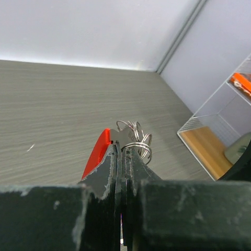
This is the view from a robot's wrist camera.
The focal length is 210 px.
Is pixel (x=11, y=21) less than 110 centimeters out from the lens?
yep
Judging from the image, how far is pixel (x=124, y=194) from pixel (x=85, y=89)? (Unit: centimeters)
Roughly 62.4 centimeters in a straight line.
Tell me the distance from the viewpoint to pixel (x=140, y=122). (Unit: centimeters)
Roughly 68.3 centimeters.
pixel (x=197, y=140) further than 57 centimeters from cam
yep
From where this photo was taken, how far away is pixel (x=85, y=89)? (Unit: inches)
Roughly 26.5 inches.
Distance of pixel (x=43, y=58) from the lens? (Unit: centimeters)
It's about 68.4 centimeters away.
